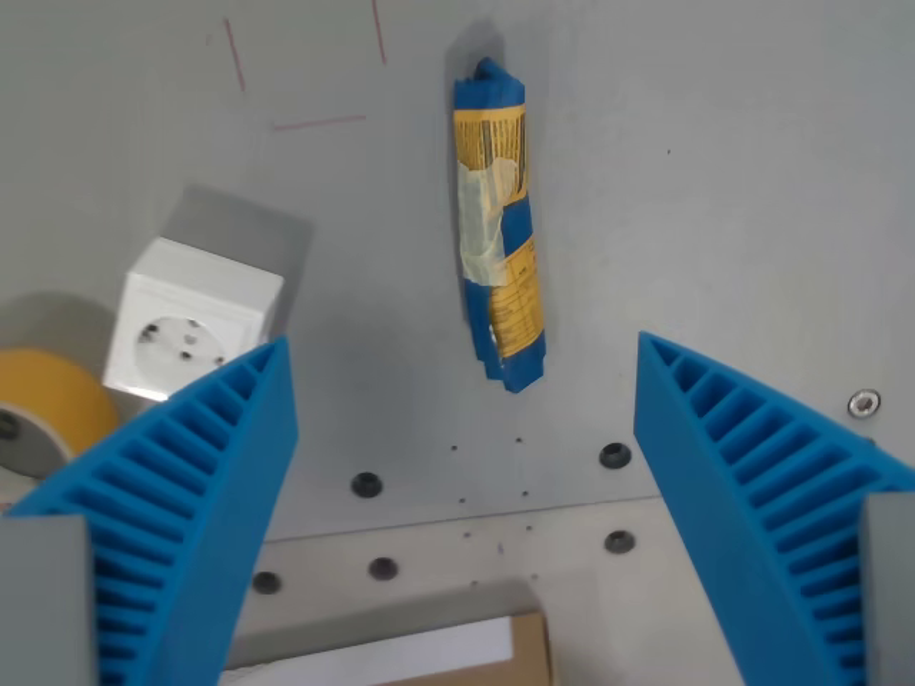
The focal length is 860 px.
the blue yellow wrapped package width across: 1.3 in.
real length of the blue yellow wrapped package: 6.1 in.
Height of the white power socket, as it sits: 2.0 in.
